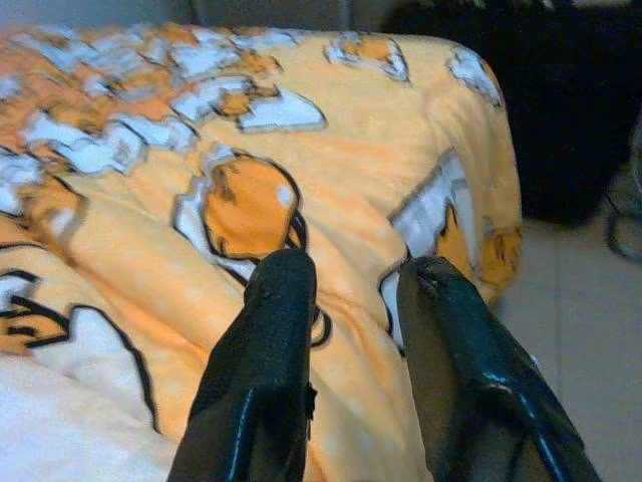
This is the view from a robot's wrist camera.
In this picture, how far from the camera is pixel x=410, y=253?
Roughly 36.3 centimetres from the viewpoint.
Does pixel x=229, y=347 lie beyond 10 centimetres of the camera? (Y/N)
N
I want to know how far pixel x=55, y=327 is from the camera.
About 26.7 centimetres from the camera.
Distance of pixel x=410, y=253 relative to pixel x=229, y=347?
approx 31.0 centimetres
